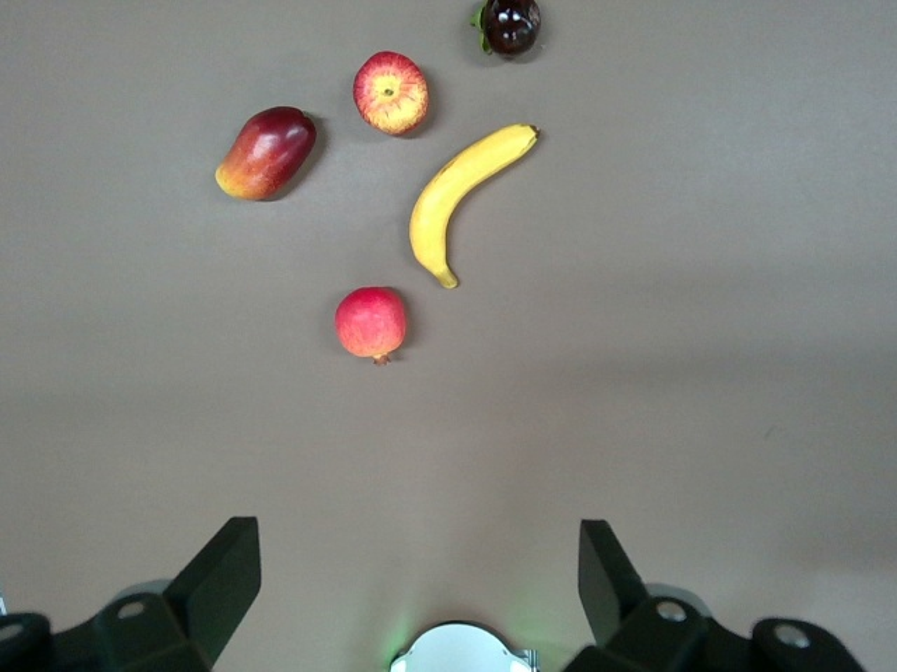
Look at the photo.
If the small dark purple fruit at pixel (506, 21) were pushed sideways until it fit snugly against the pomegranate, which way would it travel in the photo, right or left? Left.
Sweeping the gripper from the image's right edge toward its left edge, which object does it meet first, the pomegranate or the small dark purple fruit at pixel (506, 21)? The small dark purple fruit.
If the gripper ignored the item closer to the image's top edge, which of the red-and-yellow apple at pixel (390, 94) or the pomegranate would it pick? The pomegranate.
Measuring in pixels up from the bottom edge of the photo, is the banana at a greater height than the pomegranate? Yes.
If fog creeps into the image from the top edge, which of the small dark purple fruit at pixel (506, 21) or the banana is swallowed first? The small dark purple fruit.
